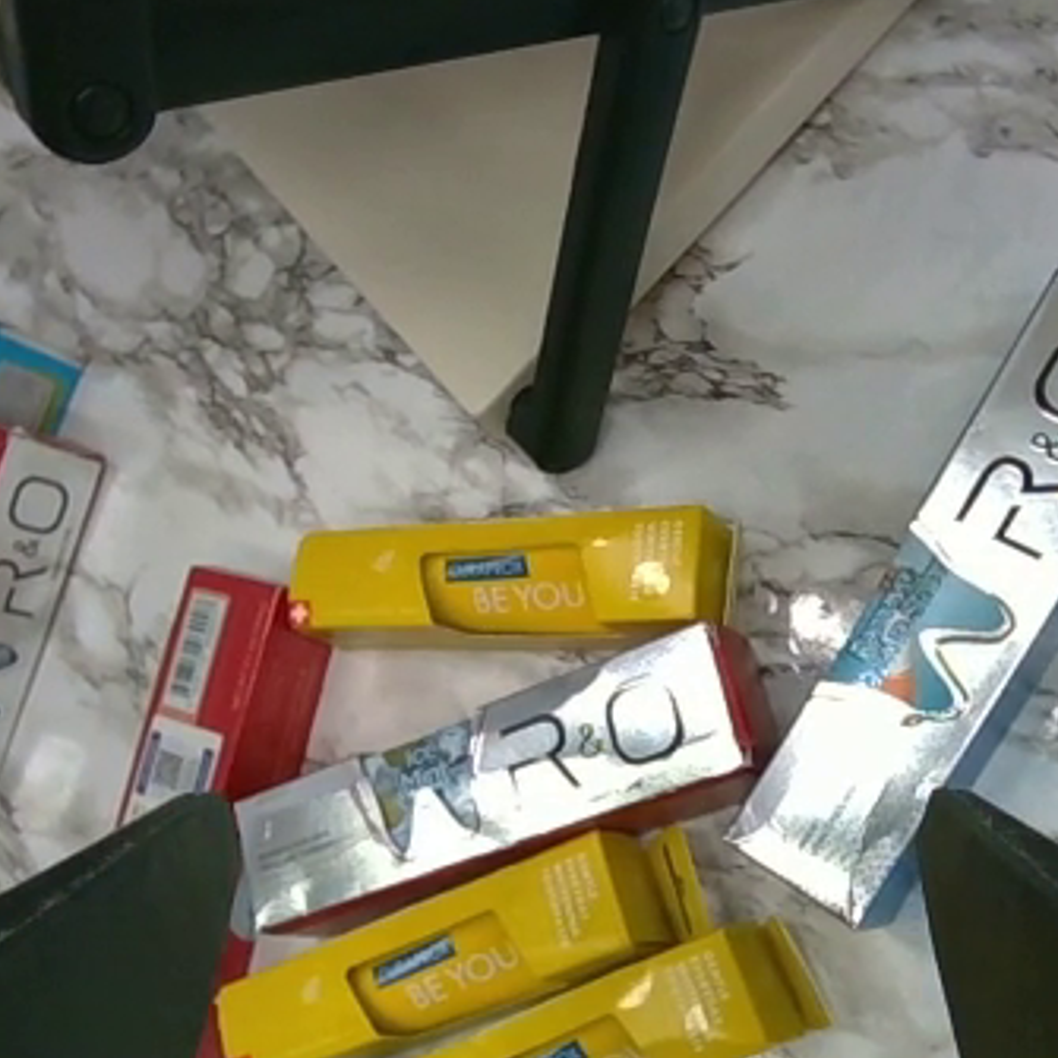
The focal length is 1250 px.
Query: Is the yellow toothpaste box at (623, 573) narrow enough to fit in the gripper, which opens to 3 cm?
Result: no
Query: Is the yellow toothpaste box at (623, 573) found to the left or right of the red box at (244, 680) in this wrist-cam image?
Result: right
